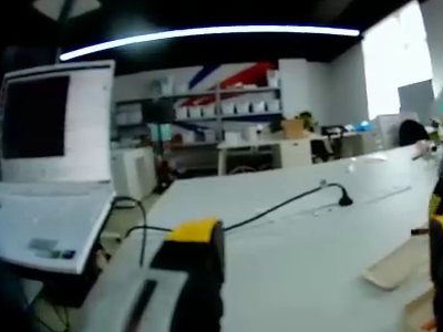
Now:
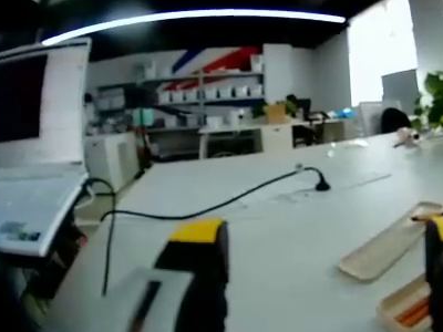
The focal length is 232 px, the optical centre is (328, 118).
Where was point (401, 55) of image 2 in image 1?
[416, 66]
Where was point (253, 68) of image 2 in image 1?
[269, 83]
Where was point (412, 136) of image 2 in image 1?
[430, 148]
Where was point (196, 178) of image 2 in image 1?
[216, 194]
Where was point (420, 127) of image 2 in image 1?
[437, 139]
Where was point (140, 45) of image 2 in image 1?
[156, 62]
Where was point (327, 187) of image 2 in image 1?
[350, 202]
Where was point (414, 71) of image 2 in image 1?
[430, 81]
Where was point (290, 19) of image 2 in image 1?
[305, 34]
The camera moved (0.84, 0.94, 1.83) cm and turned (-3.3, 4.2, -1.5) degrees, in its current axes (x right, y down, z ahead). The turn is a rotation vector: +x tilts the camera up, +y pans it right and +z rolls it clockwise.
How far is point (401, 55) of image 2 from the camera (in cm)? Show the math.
Match in image 1: (416, 66)
Lens distortion: too large to triangulate
Depth by eye ≈ 320.3 cm
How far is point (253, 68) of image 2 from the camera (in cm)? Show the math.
Match in image 1: (269, 83)
Lens distortion: too large to triangulate
Depth by eye ≈ 479.0 cm
